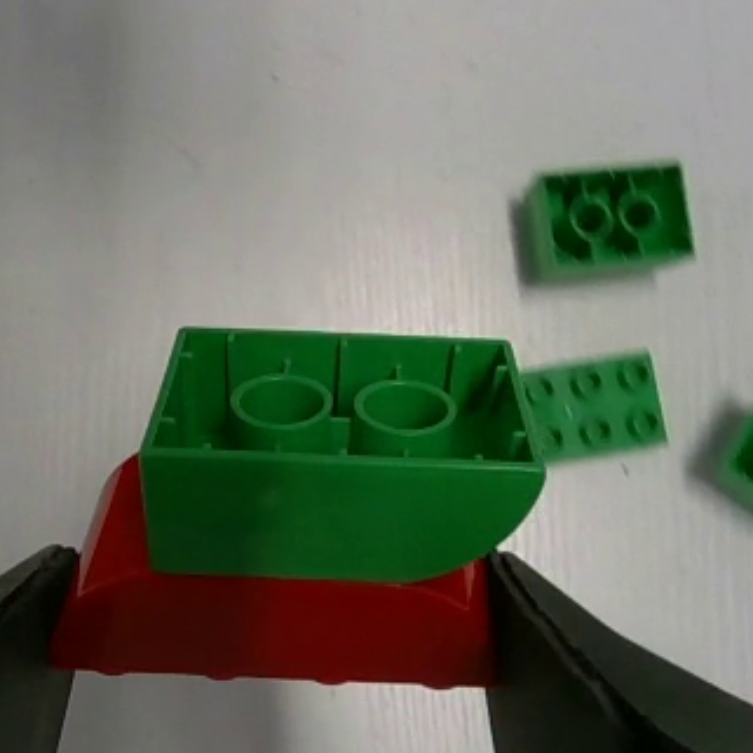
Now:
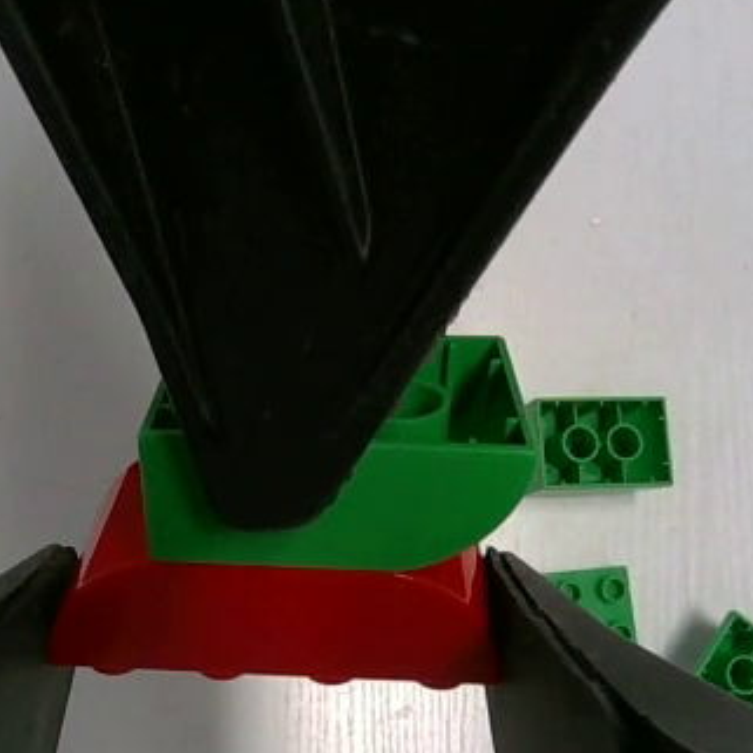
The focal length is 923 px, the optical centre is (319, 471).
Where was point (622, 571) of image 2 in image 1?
[645, 355]
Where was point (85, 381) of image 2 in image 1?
[58, 199]
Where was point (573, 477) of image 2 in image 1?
[585, 255]
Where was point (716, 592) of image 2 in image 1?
[749, 371]
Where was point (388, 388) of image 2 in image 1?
moved
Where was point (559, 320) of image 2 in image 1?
[561, 94]
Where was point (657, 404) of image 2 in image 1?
[673, 172]
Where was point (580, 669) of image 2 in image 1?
on the gripper
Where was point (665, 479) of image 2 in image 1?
[686, 251]
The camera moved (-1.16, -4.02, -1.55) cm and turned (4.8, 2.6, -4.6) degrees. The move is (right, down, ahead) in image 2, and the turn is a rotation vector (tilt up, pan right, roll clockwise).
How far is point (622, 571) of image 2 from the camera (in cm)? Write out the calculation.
In image 1: (645, 355)
Lens distortion: small
Corrected for the turn = (645, 355) rotated by (-4.8, -2.6, 4.6) degrees = (602, 458)
Disparity in y = 458 - 571 = -113 px
Pixels from centre = 458 - 471 = -13 px
Depth = (focal length * move down - pixels from centre * move ahead) / disparity = (923 * (-4.02) - (-13) * (-1.55)) / (-113) = (-3710.46 - 20.15) / (-113) = -3730.61 / (-113) = 33.0 cm
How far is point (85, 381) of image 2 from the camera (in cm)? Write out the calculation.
In image 1: (58, 199)
Lens distortion: small
Corrected for the turn = (58, 199) rotated by (-4.8, -2.6, 4.6) degrees = (38, 257)
Disparity in y = 257 - 381 = -124 px
Pixels from centre = 257 - 471 = -214 px
Depth = (focal length * move down - pixels from centre * move ahead) / disparity = (923 * (-4.02) - (-214) * (-1.55)) / (-124) = (-3710.46 - 331.7) / (-124) = -4042.16 / (-124) = 32.6 cm
